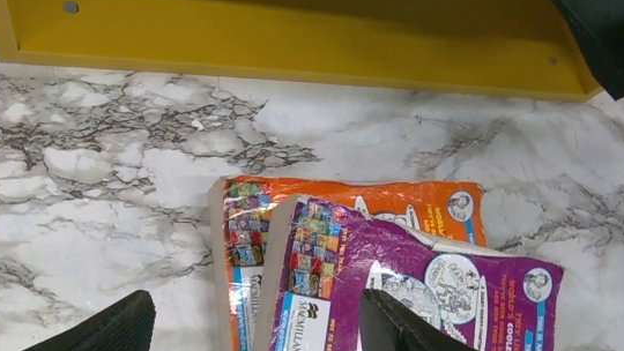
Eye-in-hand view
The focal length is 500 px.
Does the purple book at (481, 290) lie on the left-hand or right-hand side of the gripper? Confirmed: right.
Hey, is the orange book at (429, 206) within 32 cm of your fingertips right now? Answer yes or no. Yes
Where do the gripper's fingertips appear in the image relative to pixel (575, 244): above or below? The gripper's fingertips appear below pixel (575, 244) in the image.
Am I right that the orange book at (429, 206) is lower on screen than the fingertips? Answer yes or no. No.
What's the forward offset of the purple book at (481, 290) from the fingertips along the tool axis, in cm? Roughly 9.5 cm ahead of the tips.
